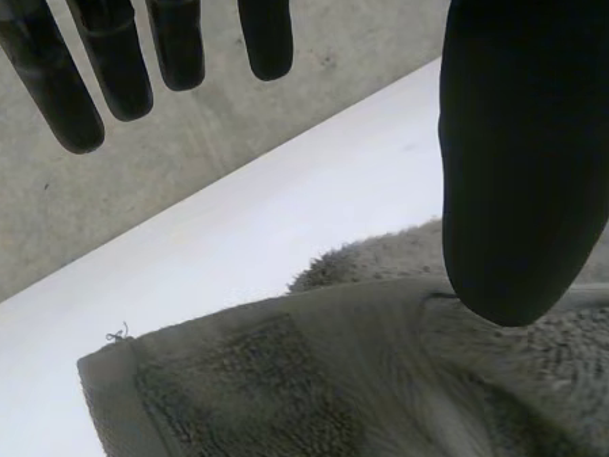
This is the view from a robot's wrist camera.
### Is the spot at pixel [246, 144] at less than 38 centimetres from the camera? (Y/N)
N

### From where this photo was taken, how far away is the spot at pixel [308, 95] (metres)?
Roughly 0.765 metres from the viewpoint.

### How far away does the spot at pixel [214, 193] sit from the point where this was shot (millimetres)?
Approximately 692 millimetres.

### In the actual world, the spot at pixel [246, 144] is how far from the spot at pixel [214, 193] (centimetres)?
About 9.2 centimetres, straight-line.

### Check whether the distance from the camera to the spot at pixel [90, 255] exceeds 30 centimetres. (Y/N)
Y

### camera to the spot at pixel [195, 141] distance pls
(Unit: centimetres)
The spot at pixel [195, 141] sits about 70.4 centimetres away.

